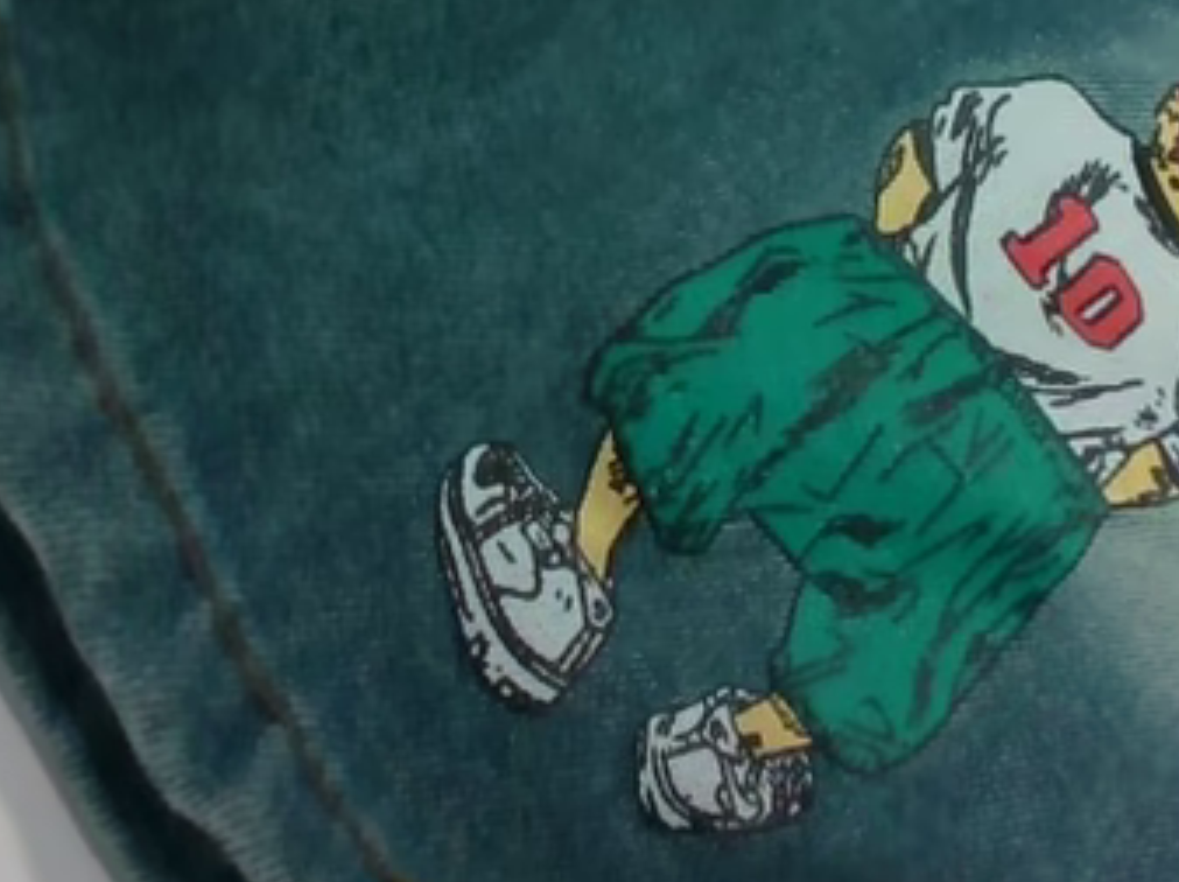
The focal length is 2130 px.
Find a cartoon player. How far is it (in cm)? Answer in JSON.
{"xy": [928, 393], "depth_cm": 24.6}
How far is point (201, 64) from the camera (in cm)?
20.0
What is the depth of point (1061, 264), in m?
0.277
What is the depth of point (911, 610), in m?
0.238
